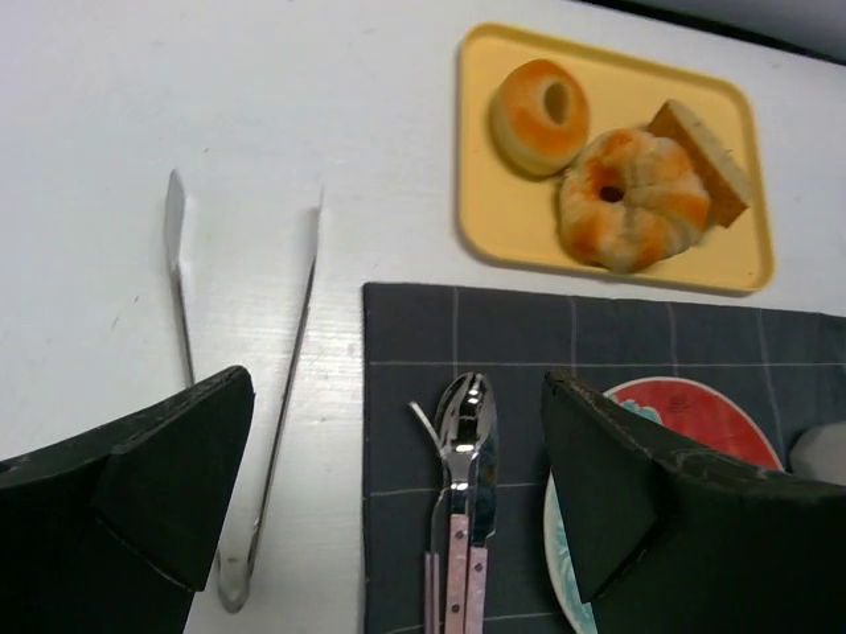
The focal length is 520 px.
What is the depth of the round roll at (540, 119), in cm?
41.9
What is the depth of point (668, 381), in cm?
39.6
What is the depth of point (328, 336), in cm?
36.5
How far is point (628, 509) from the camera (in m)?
0.087
